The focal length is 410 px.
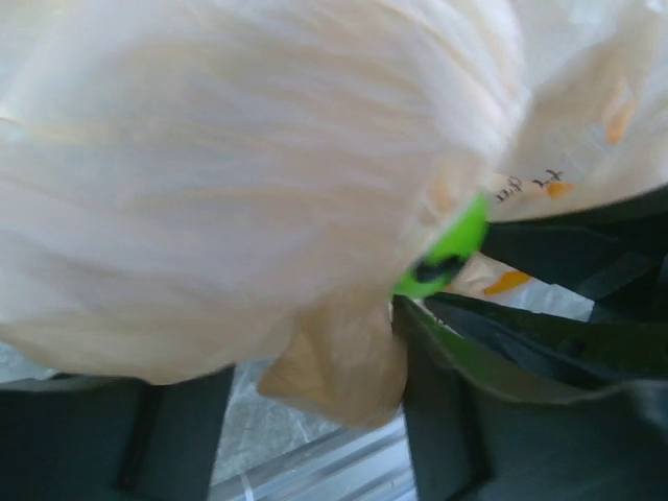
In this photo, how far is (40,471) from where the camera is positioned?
0.055 meters

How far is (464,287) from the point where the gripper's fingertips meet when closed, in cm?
10.9

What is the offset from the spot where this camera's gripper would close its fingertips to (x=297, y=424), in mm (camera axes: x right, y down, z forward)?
(-15, 85, 95)

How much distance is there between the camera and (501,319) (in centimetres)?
16.9

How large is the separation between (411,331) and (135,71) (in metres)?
0.095

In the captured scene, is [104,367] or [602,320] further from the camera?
[602,320]

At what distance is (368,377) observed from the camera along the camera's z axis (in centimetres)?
12.7

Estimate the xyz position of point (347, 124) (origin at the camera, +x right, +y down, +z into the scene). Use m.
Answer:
(0.004, -0.033, 0.105)

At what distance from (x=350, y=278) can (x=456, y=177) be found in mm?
43

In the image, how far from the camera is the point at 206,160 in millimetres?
91

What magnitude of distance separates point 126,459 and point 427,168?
0.098 metres

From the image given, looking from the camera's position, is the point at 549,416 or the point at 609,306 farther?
the point at 609,306

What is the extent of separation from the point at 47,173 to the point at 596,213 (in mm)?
199

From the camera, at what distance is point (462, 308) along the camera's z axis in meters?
0.184

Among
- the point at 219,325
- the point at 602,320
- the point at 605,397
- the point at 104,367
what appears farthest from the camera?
the point at 602,320

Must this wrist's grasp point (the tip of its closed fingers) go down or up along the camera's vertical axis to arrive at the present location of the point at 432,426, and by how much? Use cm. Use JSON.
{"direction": "down", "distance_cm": 2.2}

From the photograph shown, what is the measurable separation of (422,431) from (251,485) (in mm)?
174

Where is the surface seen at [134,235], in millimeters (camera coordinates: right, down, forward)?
(-42, -4, 86)

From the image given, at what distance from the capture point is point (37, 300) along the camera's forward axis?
0.262 ft

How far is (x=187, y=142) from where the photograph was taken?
0.294 ft

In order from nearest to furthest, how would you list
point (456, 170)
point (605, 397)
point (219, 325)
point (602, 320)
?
point (605, 397) → point (219, 325) → point (456, 170) → point (602, 320)

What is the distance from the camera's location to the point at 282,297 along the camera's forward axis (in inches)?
4.02

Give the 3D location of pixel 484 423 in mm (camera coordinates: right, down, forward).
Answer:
(23, 26, 61)

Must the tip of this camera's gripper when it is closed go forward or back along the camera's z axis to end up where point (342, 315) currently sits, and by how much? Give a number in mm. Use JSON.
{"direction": "back", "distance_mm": 31}

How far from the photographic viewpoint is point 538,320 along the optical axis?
0.525ft

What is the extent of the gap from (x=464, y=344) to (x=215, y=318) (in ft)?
0.193

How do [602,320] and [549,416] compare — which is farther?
[602,320]
